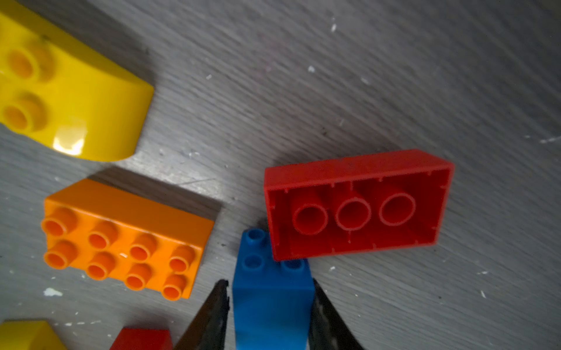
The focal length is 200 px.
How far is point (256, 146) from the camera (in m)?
0.084
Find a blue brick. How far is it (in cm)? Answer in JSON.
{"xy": [273, 305], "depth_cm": 7.9}
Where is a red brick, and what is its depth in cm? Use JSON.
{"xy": [358, 206], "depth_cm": 7.5}
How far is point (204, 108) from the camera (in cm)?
7.9
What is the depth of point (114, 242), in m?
0.080
